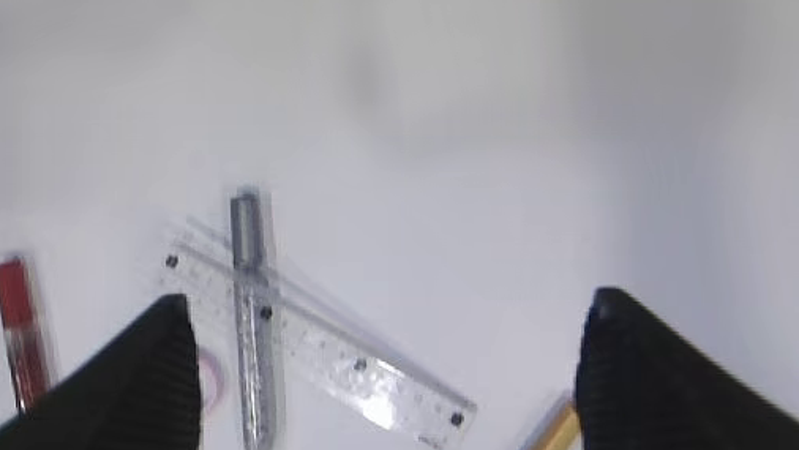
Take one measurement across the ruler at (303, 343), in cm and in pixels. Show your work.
Physical size: about 16.2 cm
Endpoints: (165, 252), (457, 446)
Apparent size = sqrt((457 - 165)^2 + (446 - 252)^2) = 351 px
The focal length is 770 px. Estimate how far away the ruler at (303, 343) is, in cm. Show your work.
Distance = focal length * physical size / apparent size = 770 * 16.2 / 351 = 35.5 cm
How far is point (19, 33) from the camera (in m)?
0.39
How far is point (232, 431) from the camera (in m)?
0.38
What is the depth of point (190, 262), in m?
0.36
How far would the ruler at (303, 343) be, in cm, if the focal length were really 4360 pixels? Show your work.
Distance = focal length * physical size / apparent size = 4360 * 16.2 / 351 = 201.2 cm
